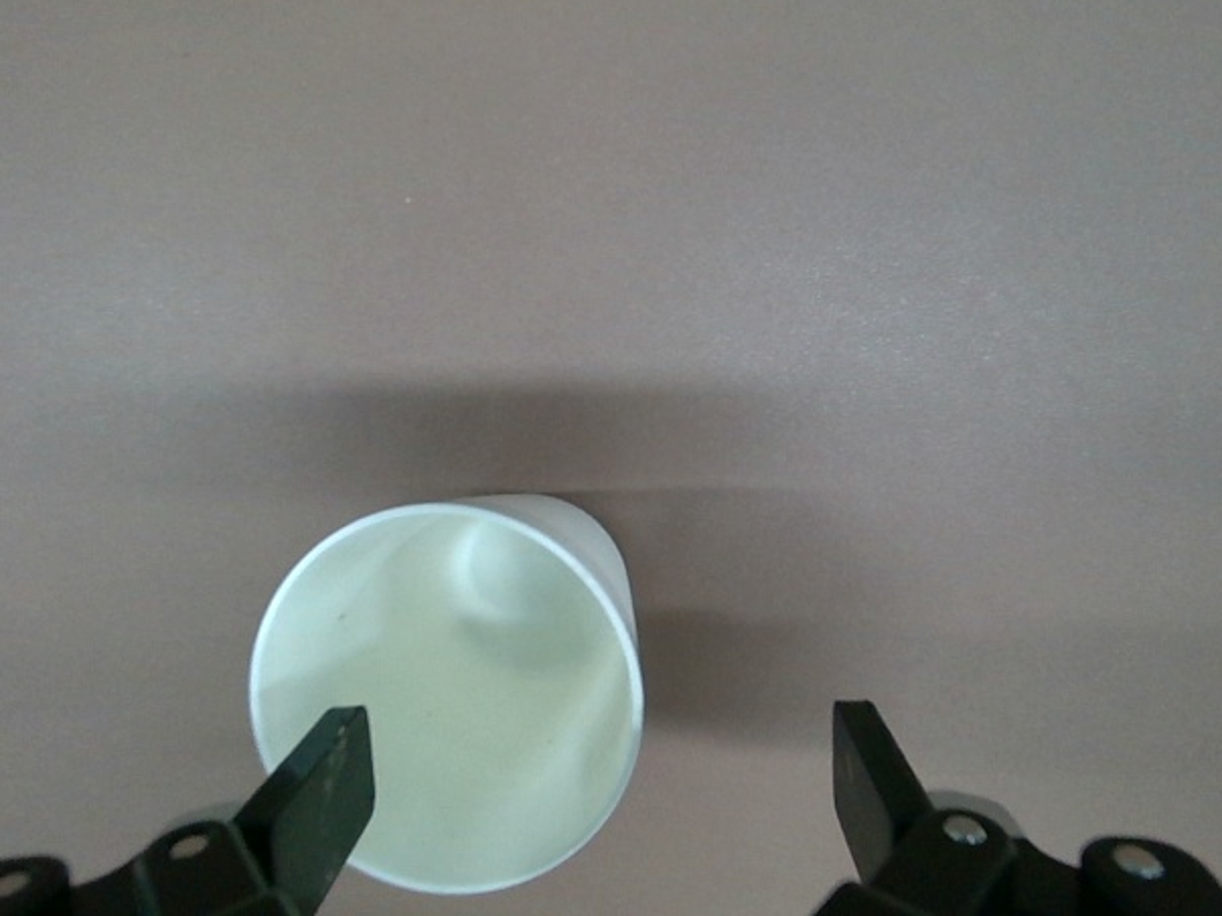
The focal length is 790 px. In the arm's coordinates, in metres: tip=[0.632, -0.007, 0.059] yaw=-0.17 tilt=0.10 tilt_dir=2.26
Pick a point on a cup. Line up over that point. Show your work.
Cup: pixel (475, 621)
Where the gripper would land: (602, 716)
Offset right in the image: about -0.045 m
Offset up in the image: about 0.002 m
Image right, in the arm's axes = (cos(yaw), sin(yaw)) = (cos(-0.17), sin(-0.17)) = (0.986, -0.169)
Image up, in the arm's axes = (-sin(yaw), cos(yaw)) = (0.169, 0.986)
Move = offset right * image right + offset up * image up = -0.045 * (0.986, -0.169) + 0.002 * (0.169, 0.986) = (-0.044, 0.010) m
Goal = tip + move = (0.632, -0.007) + (-0.044, 0.010) = (0.588, 0.003) m
Distance to move = sqrt((-0.044)^2 + 0.010^2) = 0.045 m
Lined up before moving (within 0.02 m)? 0.045 >= 0.02, so no
